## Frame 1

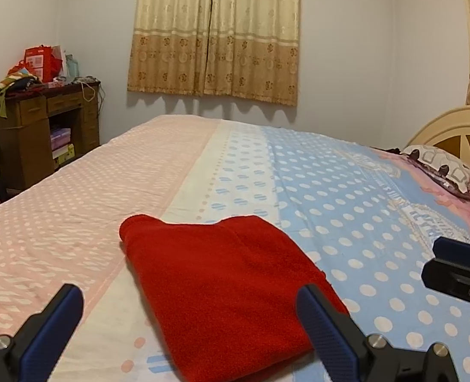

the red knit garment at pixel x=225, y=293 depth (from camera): 23.6 cm
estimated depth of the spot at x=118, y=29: 196.4 cm
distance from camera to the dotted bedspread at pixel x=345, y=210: 60.6 cm
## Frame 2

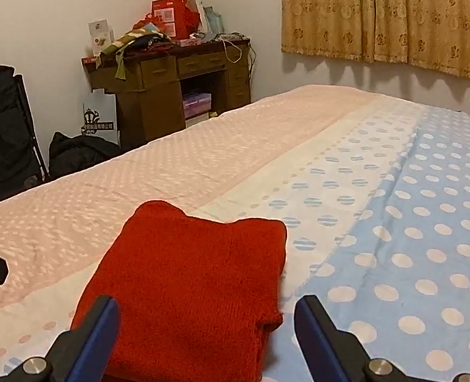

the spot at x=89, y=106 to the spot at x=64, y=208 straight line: 176.3 cm
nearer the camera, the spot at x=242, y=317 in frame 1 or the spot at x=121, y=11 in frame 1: the spot at x=242, y=317 in frame 1
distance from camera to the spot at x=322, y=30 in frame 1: 198.2 cm
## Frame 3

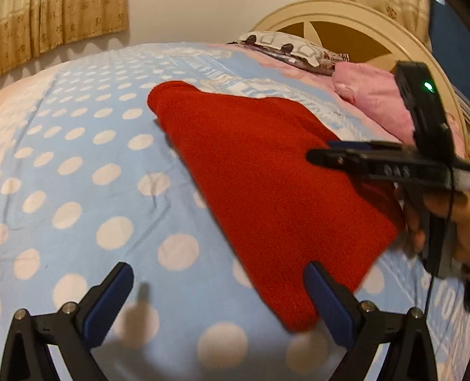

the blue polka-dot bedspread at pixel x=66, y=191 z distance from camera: 15.2 cm
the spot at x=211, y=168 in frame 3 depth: 16.3 cm
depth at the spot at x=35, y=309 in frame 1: 20.4 cm
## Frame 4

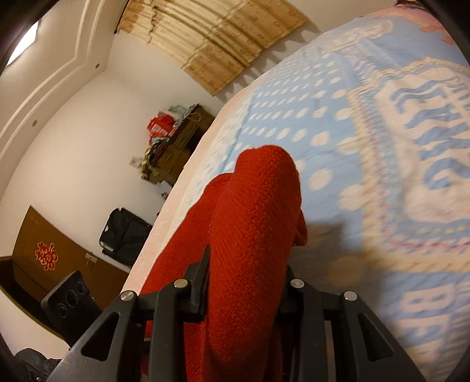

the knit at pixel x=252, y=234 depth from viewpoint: 7.6 cm
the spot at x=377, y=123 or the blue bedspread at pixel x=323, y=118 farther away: the blue bedspread at pixel x=323, y=118
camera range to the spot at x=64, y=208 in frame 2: 49.5 cm
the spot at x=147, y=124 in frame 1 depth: 118.1 cm
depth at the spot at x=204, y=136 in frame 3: 17.6 cm
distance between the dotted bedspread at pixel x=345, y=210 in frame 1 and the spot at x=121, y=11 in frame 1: 252.5 cm
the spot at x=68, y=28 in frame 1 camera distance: 189.8 cm
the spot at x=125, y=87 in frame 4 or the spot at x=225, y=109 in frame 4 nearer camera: the spot at x=225, y=109 in frame 4
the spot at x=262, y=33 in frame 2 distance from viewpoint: 237.4 cm
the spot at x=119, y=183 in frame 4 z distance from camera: 196.6 cm
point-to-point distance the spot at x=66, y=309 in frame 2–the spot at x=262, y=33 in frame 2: 252.1 cm
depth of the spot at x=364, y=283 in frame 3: 13.8 cm
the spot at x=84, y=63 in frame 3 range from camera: 51.6 cm
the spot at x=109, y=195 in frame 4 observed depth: 185.8 cm
